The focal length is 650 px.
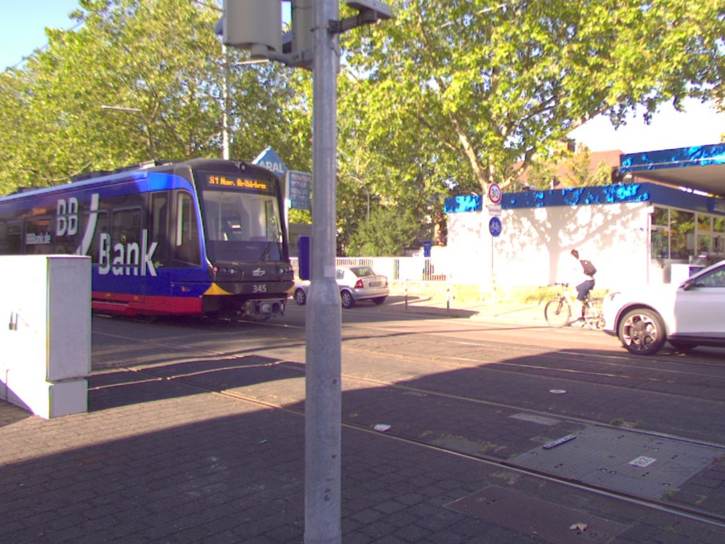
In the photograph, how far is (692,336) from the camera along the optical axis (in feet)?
28.4

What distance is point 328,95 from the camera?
2.82 metres

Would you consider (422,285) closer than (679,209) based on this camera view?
No

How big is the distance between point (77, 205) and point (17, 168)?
97.2 feet

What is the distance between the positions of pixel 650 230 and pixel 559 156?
623 centimetres

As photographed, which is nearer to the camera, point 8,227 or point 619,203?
point 8,227

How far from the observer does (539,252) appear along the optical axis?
85.4 feet

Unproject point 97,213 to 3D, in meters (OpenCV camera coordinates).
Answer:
(-6.01, -1.31, 15.55)

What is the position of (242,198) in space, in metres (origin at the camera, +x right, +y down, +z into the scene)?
(-2.65, -1.59, 14.77)

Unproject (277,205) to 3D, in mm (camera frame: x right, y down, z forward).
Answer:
(-1838, -1437, 14503)

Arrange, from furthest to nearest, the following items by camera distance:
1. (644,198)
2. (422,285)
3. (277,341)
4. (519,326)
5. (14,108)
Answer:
1. (14,108)
2. (422,285)
3. (644,198)
4. (519,326)
5. (277,341)

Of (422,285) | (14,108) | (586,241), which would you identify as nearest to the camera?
(586,241)

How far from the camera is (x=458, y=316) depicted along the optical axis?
1869 cm

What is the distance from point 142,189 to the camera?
1396 centimetres

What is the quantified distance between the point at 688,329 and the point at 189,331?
905 centimetres

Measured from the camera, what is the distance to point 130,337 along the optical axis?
12427mm

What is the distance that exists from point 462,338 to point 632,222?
1456cm

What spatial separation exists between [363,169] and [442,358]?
156ft

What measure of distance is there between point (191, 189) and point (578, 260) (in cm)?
1679

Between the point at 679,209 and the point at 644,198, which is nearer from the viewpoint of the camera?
the point at 644,198

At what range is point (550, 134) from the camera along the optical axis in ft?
63.3

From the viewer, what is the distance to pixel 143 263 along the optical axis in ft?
46.0

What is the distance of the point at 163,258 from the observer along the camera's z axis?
43.7ft
